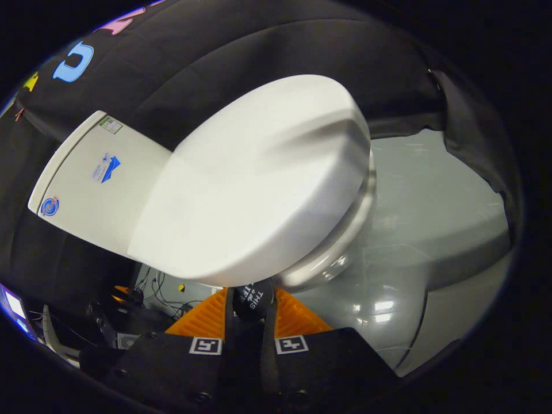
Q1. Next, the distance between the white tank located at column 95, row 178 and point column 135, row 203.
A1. Around 13.0 cm

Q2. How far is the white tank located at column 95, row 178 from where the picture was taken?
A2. Around 27.5 cm

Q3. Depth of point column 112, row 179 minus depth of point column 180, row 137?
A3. Around -36.5 cm

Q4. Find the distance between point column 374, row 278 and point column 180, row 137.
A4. Around 87.1 cm

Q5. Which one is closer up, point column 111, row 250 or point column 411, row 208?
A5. Point column 111, row 250

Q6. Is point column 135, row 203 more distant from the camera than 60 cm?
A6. No

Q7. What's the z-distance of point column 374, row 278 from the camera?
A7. Around 34.8 cm

